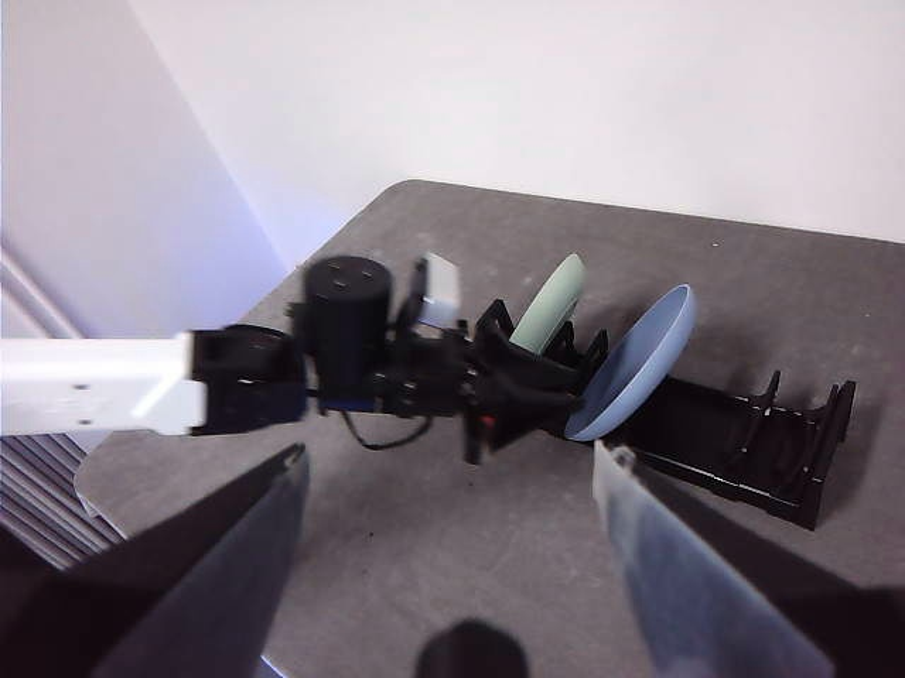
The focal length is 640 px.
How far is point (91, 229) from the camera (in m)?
1.430
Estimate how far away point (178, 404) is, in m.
0.445
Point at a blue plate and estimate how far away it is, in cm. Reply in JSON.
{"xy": [617, 401], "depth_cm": 56.9}
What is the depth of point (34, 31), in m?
1.228
